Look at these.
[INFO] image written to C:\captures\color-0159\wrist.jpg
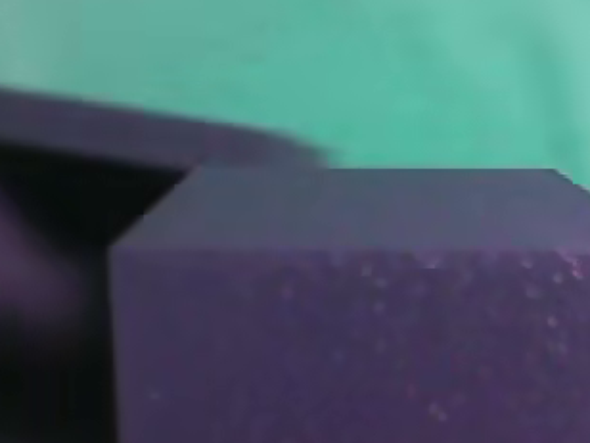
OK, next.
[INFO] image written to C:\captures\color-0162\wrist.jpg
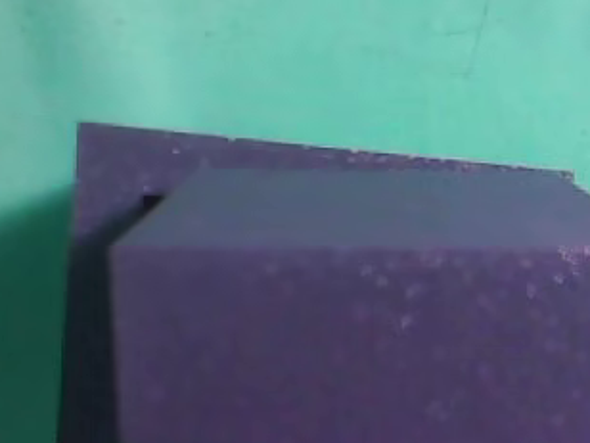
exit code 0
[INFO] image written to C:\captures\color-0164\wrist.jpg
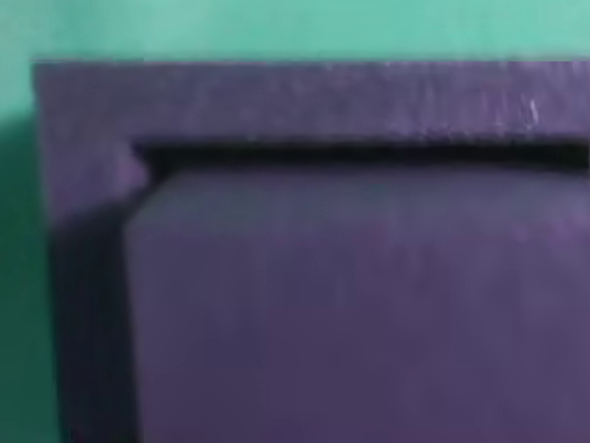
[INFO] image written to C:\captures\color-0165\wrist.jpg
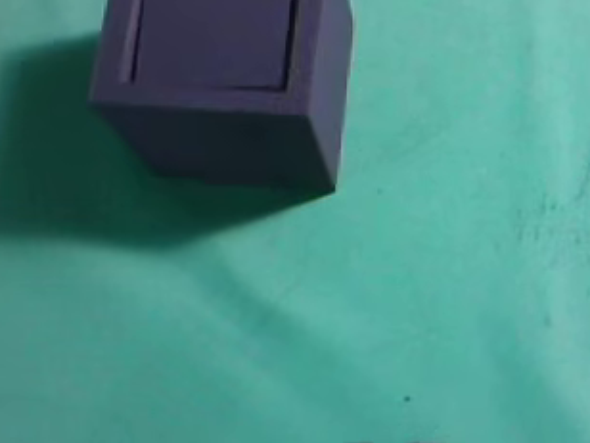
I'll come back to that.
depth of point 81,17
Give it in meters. 0.458
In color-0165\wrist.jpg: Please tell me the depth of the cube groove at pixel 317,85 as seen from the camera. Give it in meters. 0.351
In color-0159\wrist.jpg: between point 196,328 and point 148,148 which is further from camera point 148,148
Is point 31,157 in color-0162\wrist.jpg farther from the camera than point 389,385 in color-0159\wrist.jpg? Yes
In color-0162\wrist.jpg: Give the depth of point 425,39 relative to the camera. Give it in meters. 0.233
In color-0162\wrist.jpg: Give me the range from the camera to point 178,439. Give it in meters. 0.094
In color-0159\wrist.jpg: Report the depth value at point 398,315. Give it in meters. 0.085
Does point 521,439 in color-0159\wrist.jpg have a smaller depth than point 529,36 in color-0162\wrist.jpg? Yes
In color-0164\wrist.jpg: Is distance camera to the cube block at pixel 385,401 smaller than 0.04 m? No
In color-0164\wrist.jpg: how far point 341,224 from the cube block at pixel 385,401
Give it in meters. 0.021
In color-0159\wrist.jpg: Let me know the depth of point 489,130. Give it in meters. 0.261
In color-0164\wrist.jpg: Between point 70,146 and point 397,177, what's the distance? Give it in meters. 0.044
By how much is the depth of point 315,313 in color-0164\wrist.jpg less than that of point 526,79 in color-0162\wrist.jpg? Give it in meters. 0.127
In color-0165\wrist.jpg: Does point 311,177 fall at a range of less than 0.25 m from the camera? No
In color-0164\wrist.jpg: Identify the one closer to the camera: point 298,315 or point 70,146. point 298,315
